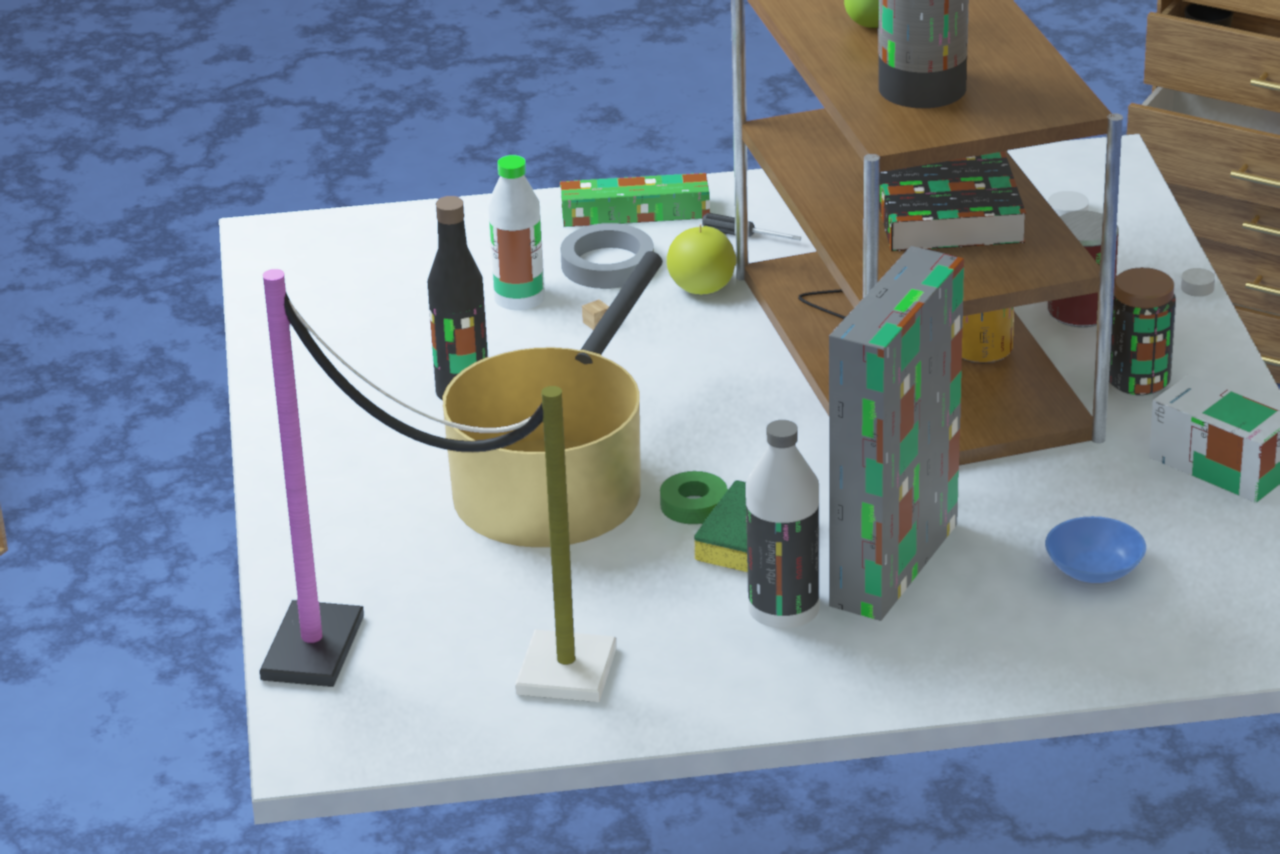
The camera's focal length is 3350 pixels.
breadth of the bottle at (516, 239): 0.2 feet.
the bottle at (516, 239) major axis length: 0.6 feet.
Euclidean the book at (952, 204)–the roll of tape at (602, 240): 1.8 feet.
